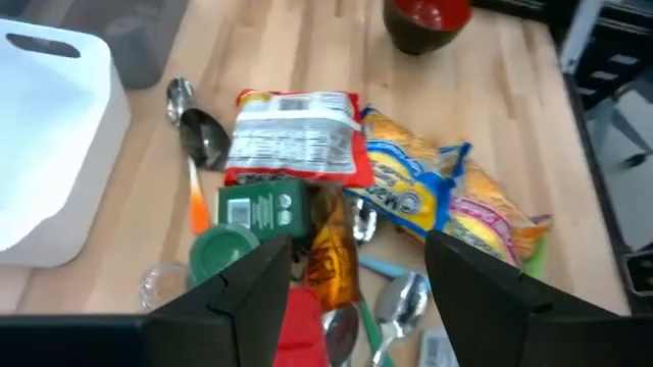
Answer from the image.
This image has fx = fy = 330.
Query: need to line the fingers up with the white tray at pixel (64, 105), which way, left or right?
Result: Left for the white tray.
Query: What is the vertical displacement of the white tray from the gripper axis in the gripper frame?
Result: A correction of 19 mm up.
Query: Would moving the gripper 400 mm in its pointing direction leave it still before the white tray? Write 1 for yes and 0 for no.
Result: 0
